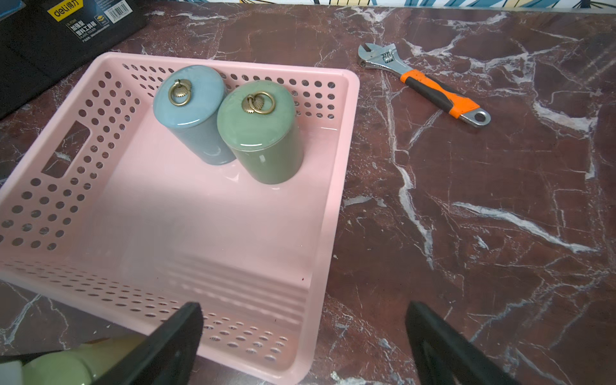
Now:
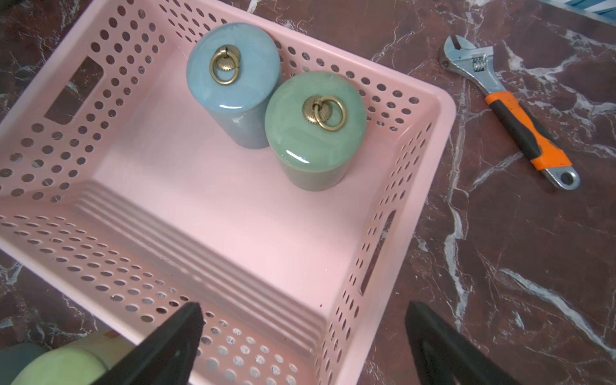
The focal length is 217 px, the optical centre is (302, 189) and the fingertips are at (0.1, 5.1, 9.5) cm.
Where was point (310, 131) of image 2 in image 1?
[251, 120]
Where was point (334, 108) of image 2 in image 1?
[265, 99]
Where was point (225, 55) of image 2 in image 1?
[179, 85]
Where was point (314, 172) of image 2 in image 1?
[261, 150]
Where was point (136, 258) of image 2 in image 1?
[131, 283]
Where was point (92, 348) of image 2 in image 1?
[80, 355]
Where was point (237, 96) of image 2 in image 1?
[193, 112]
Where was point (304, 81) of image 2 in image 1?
[242, 89]
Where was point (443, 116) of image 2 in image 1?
[350, 86]
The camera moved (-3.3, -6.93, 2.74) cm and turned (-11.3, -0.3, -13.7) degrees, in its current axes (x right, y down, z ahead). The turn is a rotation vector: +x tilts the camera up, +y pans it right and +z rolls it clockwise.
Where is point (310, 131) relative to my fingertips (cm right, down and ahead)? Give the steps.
In image 1: (251, 120)
Lens distortion: small
With the camera's turn undone = (251, 120) rotated by (11.3, 0.3, 13.7) degrees = (272, 58)
Shift in y = 58 − 131 = -73 px
Pixels from centre = 58 − 189 = -131 px
Depth = (focal length × move down − pixels from centre × move ahead) / shift = (217 × (-6.93) − (-131) × 2.74) / (-73) = (-1503.81 − (-358.94)) / (-73) = -1144.87 / (-73) = 15.7 cm
Right of the camera ≈ 0.6 cm
Down from the camera ≈ -3.9 cm
Offset = (right, down, depth) − fingertips = (0.6, -3.9, 15.7) − (0.1, 5.1, 9.5) = (0.5, -9.0, 6.2) cm
If I closed now, would that point be between the fingertips? no
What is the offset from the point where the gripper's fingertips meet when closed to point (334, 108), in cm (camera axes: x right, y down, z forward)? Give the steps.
In image 1: (265, 99)
Lens distortion: small
With the camera's turn undone = (265, 99) rotated by (11.3, 0.3, 13.7) degrees = (292, 37)
Shift in y = 37 − 108 = -71 px
Pixels from centre = 37 − 189 = -152 px
Depth = (focal length × move down − pixels from centre × move ahead) / shift = (217 × (-6.93) − (-152) × 2.74) / (-71) = (-1503.81 − (-416.48)) / (-71) = -1087.33 / (-71) = 15.3 cm
Right of the camera ≈ 2.2 cm
Down from the camera ≈ -5.3 cm
Offset = (right, down, depth) − fingertips = (2.2, -5.3, 15.3) − (0.1, 5.1, 9.5) = (2.1, -10.4, 5.8) cm
If I closed now, would that point be between the fingertips? no
